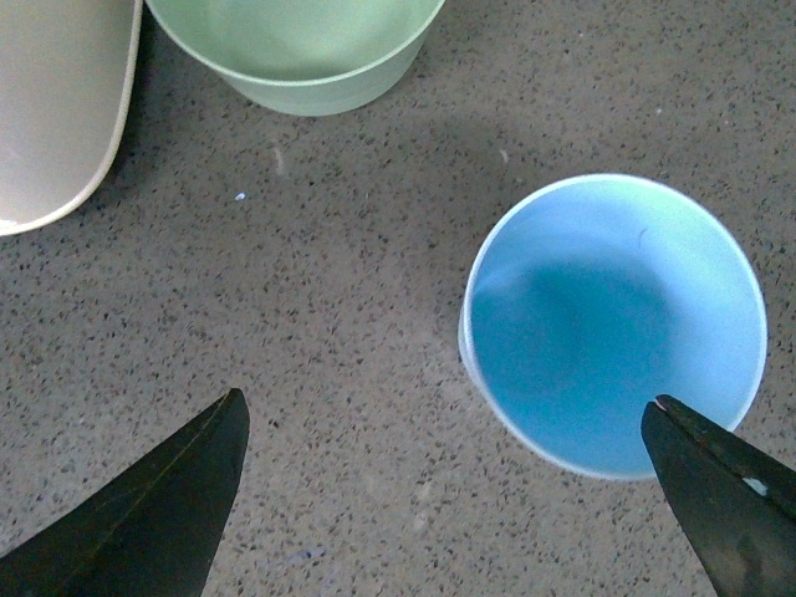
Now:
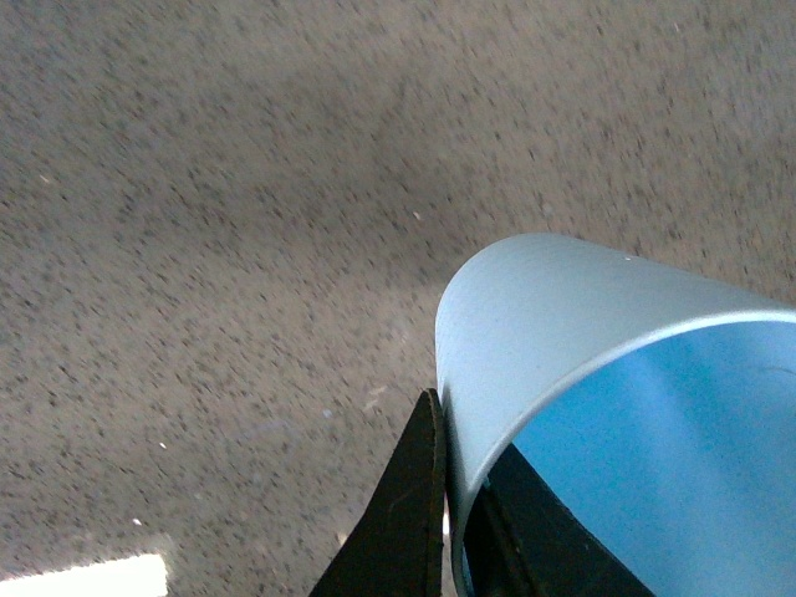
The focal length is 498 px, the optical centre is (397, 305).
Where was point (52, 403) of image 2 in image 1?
out of view
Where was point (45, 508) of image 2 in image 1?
out of view
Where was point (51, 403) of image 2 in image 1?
out of view
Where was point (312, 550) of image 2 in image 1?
out of view
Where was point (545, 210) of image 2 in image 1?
out of view
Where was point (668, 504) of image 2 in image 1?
out of view
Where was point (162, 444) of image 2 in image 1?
out of view
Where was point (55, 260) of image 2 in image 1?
[352, 516]
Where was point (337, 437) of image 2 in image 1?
out of view
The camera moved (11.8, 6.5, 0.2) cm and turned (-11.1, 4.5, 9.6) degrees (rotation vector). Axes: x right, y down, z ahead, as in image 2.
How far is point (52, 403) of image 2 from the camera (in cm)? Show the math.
Match in image 1: out of view, so can't triangulate
Estimated depth ≈ 20.3 cm
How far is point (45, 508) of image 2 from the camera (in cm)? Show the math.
Match in image 1: out of view, so can't triangulate
Estimated depth ≈ 20.4 cm
